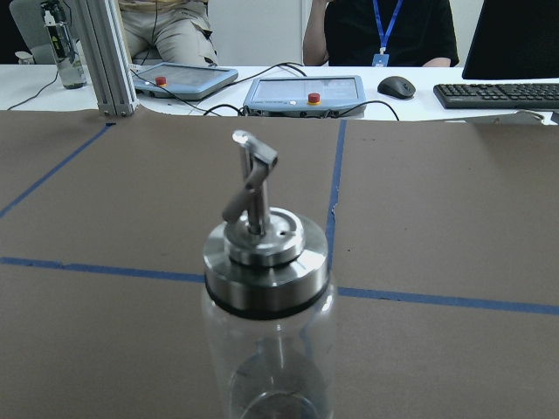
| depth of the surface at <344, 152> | 593 millimetres |
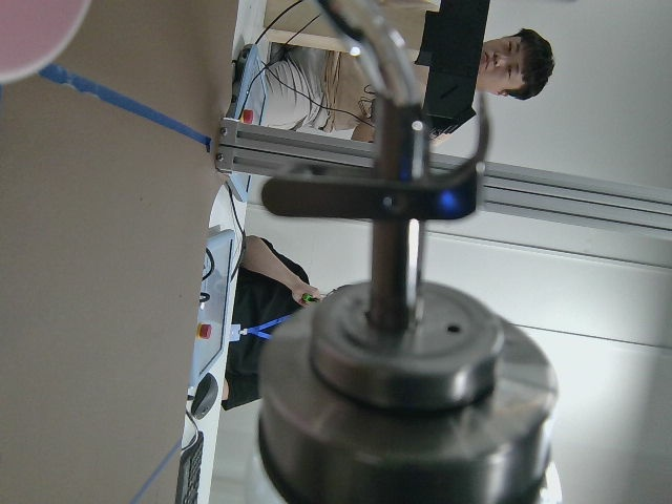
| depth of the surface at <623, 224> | 604 millimetres |
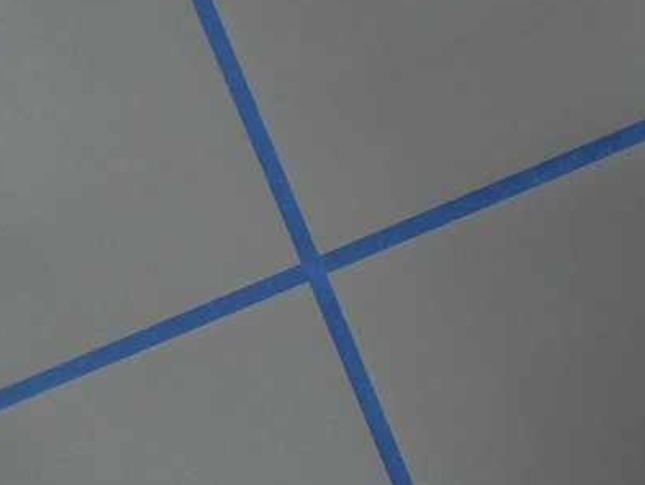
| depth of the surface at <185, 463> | 399 millimetres |
